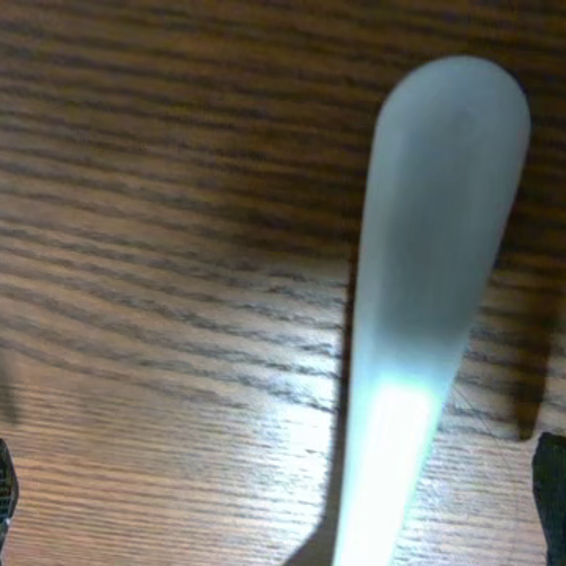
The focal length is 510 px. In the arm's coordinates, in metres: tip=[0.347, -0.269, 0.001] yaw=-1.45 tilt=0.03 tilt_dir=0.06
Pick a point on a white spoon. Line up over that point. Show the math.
White spoon: at (452, 131)
Where the gripper would land: (260, 433)
Error right in the picture: about 0.026 m
Error up in the picture: about 0.061 m
Picture right, in the arm's axes = (cos(yaw), sin(yaw)) = (cos(-1.45), sin(-1.45)) = (0.121, -0.993)
Picture up, in the arm's axes = (-sin(yaw), cos(yaw)) = (0.993, 0.121)
Move = error right * picture right + error up * picture up = 0.026 * (0.121, -0.993) + 0.061 * (0.993, 0.121) = (0.064, -0.018) m
New position = tip + move = (0.347, -0.269) + (0.064, -0.018) = (0.411, -0.287) m
Length of the move = sqrt(0.064^2 + (-0.018)^2) = 0.066 m
Lined up before moving (within 0.02 m)? 0.066 >= 0.02, so no
